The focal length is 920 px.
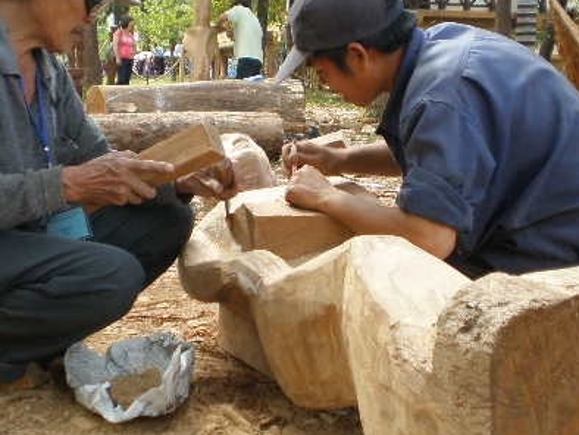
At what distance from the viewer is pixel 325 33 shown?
92.4 inches

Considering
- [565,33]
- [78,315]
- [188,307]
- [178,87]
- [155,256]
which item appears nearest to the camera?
[78,315]

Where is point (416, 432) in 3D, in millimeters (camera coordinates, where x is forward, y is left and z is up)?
(1503, -205, -349)

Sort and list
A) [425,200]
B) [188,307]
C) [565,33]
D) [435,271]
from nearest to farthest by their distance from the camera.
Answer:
[435,271] < [425,200] < [188,307] < [565,33]

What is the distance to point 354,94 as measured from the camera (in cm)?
249

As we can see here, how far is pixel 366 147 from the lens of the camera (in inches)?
125

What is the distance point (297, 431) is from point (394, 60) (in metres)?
1.01

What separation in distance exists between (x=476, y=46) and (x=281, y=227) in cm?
81

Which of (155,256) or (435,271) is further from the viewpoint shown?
(155,256)

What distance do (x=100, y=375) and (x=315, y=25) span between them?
1.14m

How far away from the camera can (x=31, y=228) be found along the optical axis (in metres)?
2.72

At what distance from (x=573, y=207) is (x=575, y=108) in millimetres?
247

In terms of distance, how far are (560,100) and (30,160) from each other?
4.88 feet

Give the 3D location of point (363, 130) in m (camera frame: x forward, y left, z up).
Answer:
(10.72, -0.86, 1.01)

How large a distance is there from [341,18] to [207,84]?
6847 mm

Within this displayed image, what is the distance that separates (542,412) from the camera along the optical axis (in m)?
1.30

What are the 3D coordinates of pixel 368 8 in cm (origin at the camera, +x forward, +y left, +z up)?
(233, -20, 53)

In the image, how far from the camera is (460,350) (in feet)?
4.35

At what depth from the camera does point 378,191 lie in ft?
20.6

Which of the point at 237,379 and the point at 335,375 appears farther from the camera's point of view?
the point at 237,379

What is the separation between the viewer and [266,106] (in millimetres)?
9122

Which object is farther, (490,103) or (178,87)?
(178,87)

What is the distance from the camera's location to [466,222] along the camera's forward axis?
2123 mm
